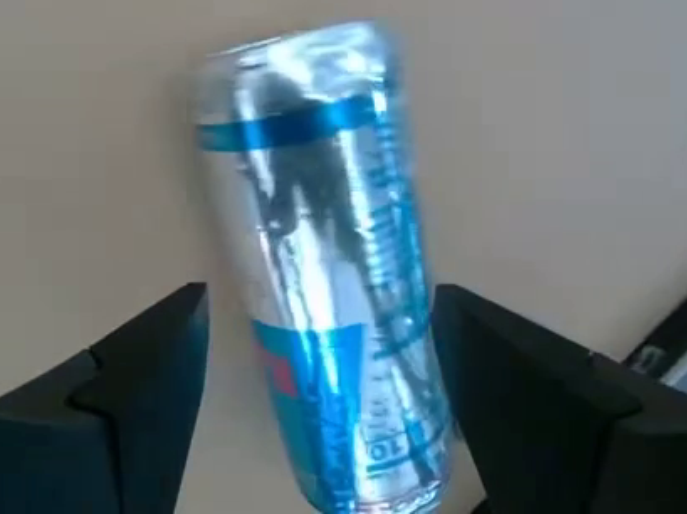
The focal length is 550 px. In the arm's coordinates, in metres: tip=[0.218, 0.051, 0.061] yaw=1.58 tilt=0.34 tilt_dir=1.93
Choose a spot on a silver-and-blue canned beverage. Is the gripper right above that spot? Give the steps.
Silver-and-blue canned beverage: at (373, 471)
Spot straight below the gripper: (248, 231)
Gap right in the image ≈ 0.024 m
Gap up in the image ≈ -0.060 m
Image right, in the arm's axes = (cos(yaw), sin(yaw)) = (cos(1.58), sin(1.58)) = (-0.009, 1.000)
Image up, in the arm's axes = (-sin(yaw), cos(yaw)) = (-1.000, -0.009)
Move = gap right × image right + gap up × image up = 0.024 × (-0.009, 1.000) + (-0.060) × (-1.000, -0.009) = (0.060, 0.025) m
Target = tip + move = (0.218, 0.051) + (0.060, 0.025) = (0.278, 0.076) m
Length of the move = √(0.060² + 0.025²) = 0.065 m
Lined up (within 0.02 m)? 0.065 ≥ 0.02, so no
